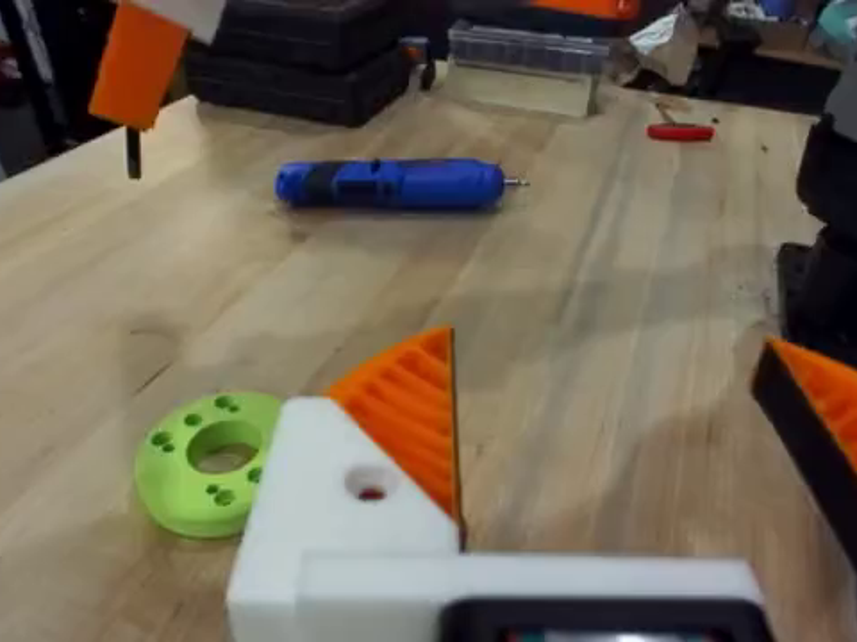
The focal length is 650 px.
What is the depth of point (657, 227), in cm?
60.1
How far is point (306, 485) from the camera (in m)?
0.13
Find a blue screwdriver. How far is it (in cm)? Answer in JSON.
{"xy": [425, 184], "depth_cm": 57.9}
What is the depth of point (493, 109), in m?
0.83
